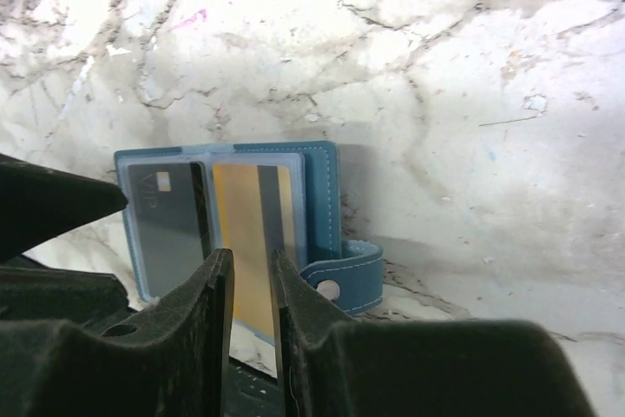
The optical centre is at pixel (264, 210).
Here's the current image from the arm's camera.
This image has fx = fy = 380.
Operator: How far and in which direction is the dark grey credit card from the gripper's fingertips? Give it as x, y, z in m using camera axes x right, y up, z backward.
Robot: -0.050, 0.033, -0.061
